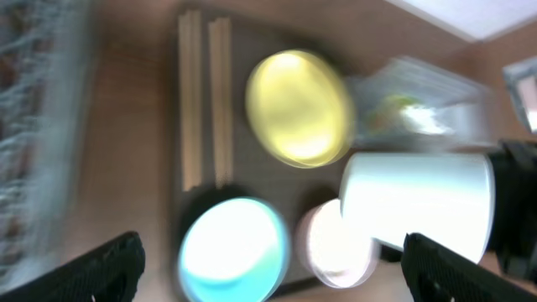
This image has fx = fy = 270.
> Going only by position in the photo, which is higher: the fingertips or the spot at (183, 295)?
The fingertips.
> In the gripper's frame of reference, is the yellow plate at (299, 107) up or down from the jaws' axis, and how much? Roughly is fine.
58mm down.
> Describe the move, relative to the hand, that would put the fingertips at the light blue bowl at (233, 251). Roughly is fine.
45mm to the left, 190mm down, 181mm forward.
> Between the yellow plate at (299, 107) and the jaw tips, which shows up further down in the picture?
The jaw tips.
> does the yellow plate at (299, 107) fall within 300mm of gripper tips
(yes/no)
No.
